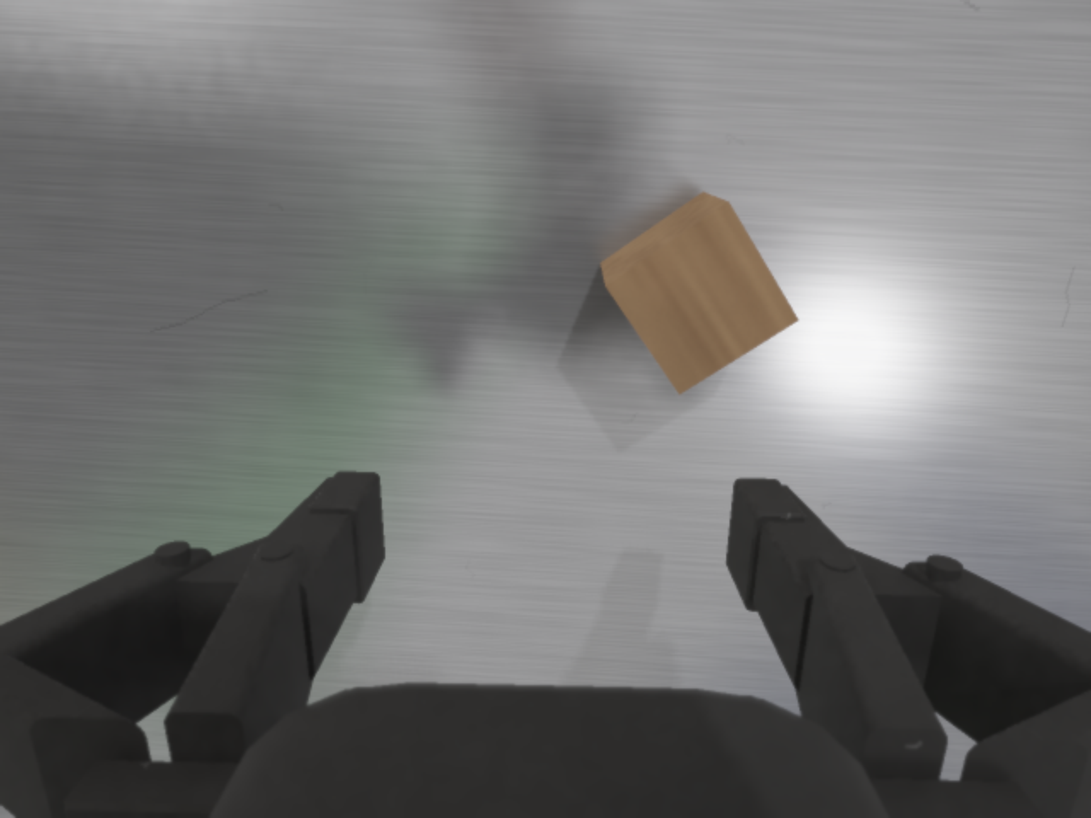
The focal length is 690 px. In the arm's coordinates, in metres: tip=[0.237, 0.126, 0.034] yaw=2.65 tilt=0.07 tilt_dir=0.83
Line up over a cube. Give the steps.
Cube: pixel (698, 290)
Where the gripper would land: (560, 425)
Gap right in the picture ≈ 0.027 m
Gap up in the picture ≈ 0.041 m
Picture right, in the arm's axes = (cos(yaw), sin(yaw)) = (cos(2.65), sin(2.65)) = (-0.882, 0.472)
Picture up, in the arm's axes = (-sin(yaw), cos(yaw)) = (-0.472, -0.882)
Move = gap right * picture right + gap up * picture up = 0.027 * (-0.882, 0.472) + 0.041 * (-0.472, -0.882) = (-0.043, -0.023) m
New position = tip + move = (0.237, 0.126) + (-0.043, -0.023) = (0.194, 0.103) m
Length of the move = sqrt((-0.043)^2 + (-0.023)^2) = 0.049 m
Already lined up (within 0.02 m)? 0.049 >= 0.02, so no
